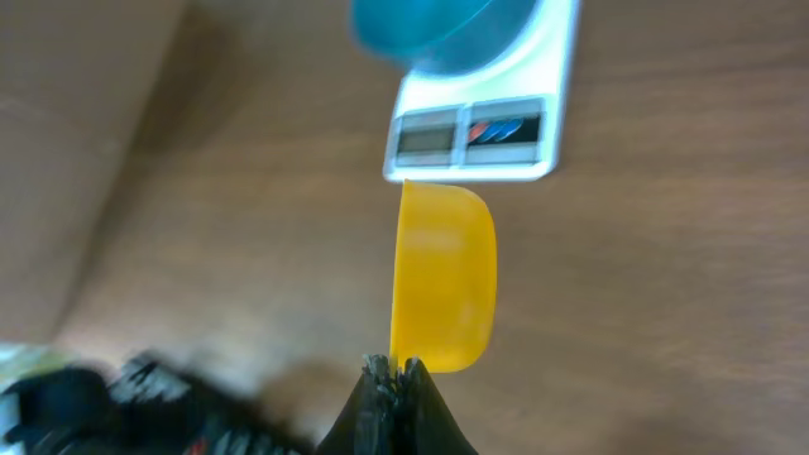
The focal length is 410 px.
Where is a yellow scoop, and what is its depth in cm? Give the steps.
Location: (445, 276)
Edge pixels: (439, 372), (451, 185)
Apparent span = √((451 − 439)² + (372 − 185)²) = 187 px
Physical span ≈ 5.5 cm
Distance from the camera = focal length × physical span / apparent span = 410 × 5.5 / 187 = 12.1 cm
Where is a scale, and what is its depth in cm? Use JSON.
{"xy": [475, 124], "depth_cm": 34.5}
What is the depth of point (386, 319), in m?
0.359
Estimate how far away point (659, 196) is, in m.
0.268
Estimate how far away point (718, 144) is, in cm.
25.8
